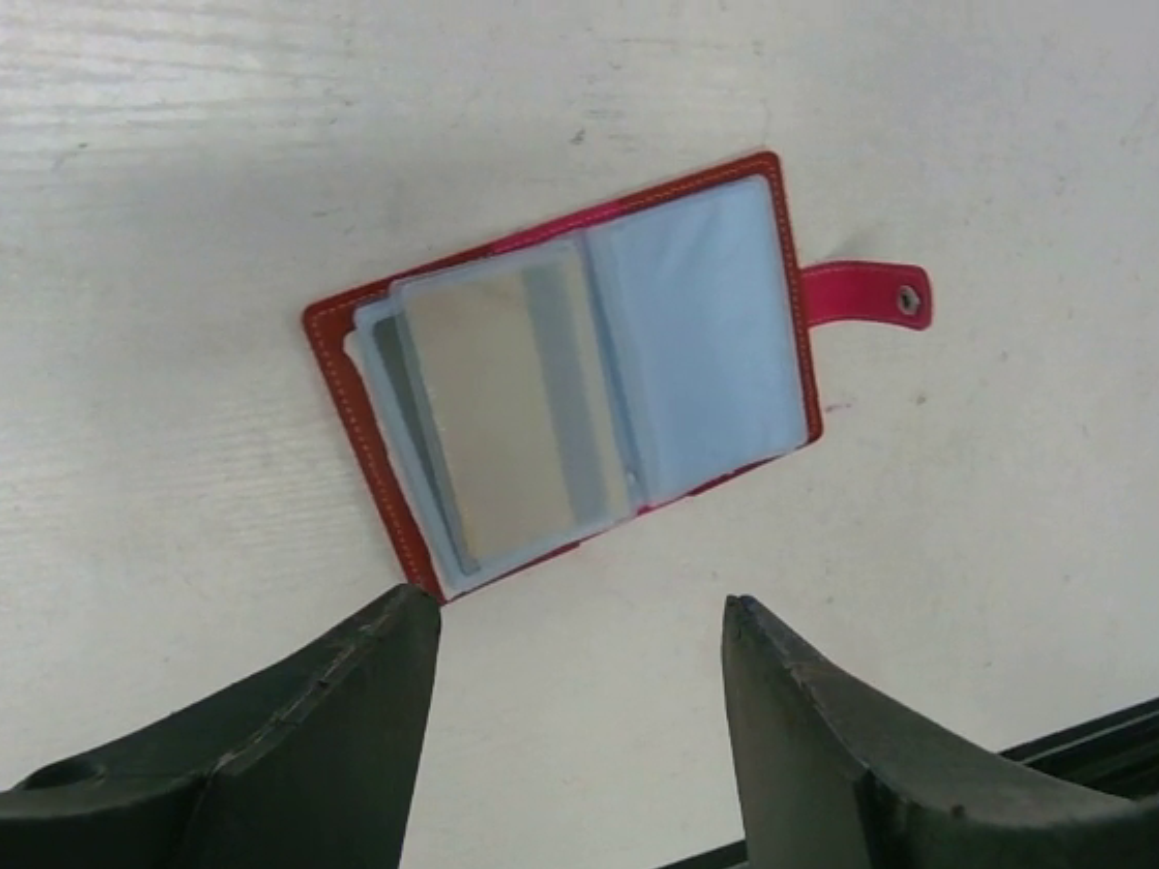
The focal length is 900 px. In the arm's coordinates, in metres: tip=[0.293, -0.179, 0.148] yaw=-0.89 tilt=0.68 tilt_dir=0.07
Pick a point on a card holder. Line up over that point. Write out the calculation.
Card holder: pixel (570, 371)
Where the gripper would land: (397, 423)
Error right in the image ≈ 0.055 m
Error up in the image ≈ 0.012 m
Image right, in the arm's axes = (cos(yaw), sin(yaw)) = (cos(-0.89), sin(-0.89)) = (0.629, -0.777)
Image up, in the arm's axes = (-sin(yaw), cos(yaw)) = (0.777, 0.629)
Move = error right × image right + error up × image up = 0.055 × (0.629, -0.777) + 0.012 × (0.777, 0.629) = (0.044, -0.035) m
New position = tip + move = (0.293, -0.179) + (0.044, -0.035) = (0.337, -0.214) m
Distance to move = √(0.044² + (-0.035)²) = 0.056 m
Lined up before the move (within 0.02 m)? 0.056 ≥ 0.02, so no
